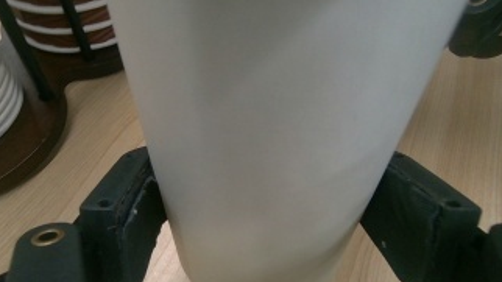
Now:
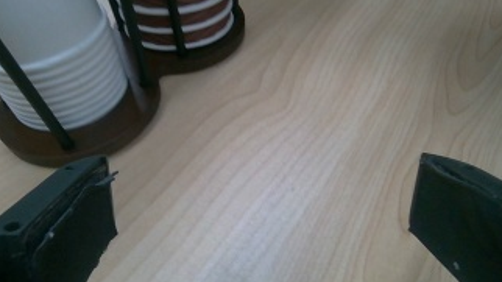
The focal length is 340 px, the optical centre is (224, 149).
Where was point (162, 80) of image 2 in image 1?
[68, 88]
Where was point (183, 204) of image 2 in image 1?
hidden
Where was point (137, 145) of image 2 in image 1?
[43, 171]
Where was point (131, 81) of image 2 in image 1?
[28, 94]
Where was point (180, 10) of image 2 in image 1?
[77, 7]
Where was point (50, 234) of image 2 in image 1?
on the gripper
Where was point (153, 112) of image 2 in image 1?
[59, 130]
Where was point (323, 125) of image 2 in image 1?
hidden
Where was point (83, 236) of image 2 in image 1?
on the gripper
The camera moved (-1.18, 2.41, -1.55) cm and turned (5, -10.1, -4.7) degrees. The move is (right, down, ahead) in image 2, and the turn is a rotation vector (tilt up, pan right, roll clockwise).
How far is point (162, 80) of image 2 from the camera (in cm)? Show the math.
In image 1: (68, 88)
Lens distortion: small
Without the rotation = (68, 88) rotated by (-5, 10.1, 4.7) degrees = (141, 112)
Disparity in y = 112 - 80 = 32 px
Pixels from centre = 112 - 149 = -37 px
Depth = (focal length * move down - pixels from centre * move ahead) / disparity = (340 * 2.41 - (-37) * (-1.55)) / 32 = (819.4 - 57.35) / 32 = 762.05 / 32 = 23.8 cm
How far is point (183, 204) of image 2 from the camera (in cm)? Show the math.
In image 1: hidden, so can't triangulate
Estimated depth: about 18.4 cm
